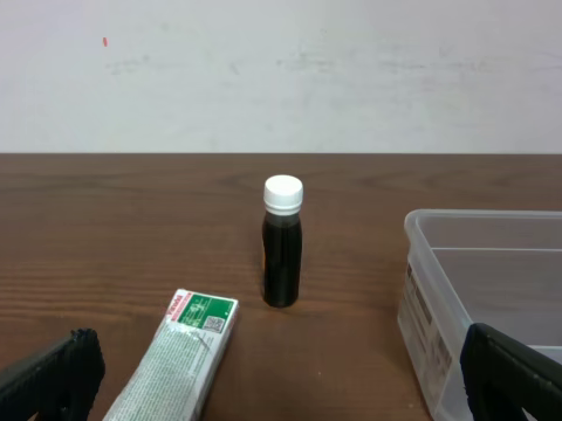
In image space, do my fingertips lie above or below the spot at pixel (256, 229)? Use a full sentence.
In the photo, the fingertips are below the spot at pixel (256, 229).

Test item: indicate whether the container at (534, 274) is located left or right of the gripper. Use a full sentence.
Compared with the jaws, the container at (534, 274) is off to the right.

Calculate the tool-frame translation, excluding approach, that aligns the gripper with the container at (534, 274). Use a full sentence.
The sideways and vertical offset from the gripper's axis to the container at (534, 274) is 8.3 inches to the right and 4.2 inches down.

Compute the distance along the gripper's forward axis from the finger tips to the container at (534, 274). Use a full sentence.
In the pointing direction, the distance still to close between the jaws and the container at (534, 274) is 7.1 inches.

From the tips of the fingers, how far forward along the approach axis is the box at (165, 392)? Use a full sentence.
For the fingertips to be even with the box at (165, 392), the arm must advance 3.5 inches.

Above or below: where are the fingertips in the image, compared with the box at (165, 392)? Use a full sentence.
In the image, the fingertips are above the box at (165, 392).

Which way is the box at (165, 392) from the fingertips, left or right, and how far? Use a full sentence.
To line the gripper up with the box at (165, 392), it needs to move 2.6 inches to the left.

